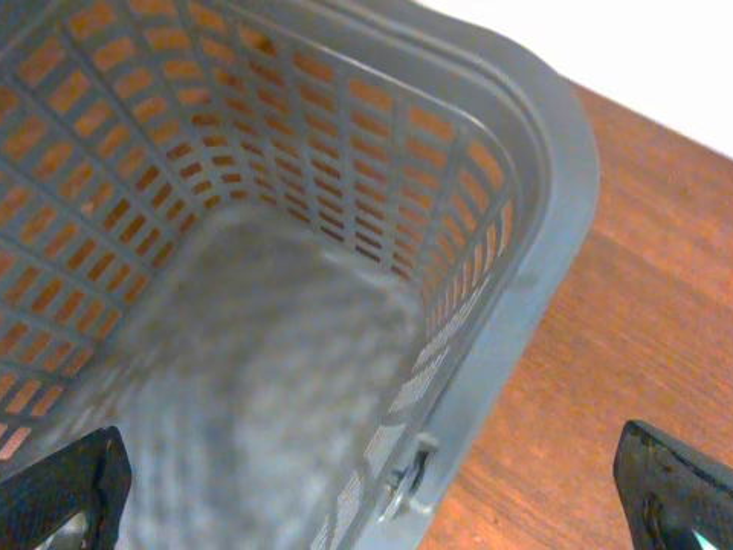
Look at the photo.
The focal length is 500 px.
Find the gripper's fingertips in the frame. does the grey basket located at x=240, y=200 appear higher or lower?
higher
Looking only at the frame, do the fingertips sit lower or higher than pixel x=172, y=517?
higher
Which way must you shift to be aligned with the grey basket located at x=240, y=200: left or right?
left
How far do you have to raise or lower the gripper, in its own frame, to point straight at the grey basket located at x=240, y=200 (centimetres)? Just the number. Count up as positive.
-6.9
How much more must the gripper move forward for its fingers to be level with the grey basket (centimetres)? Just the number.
37.8
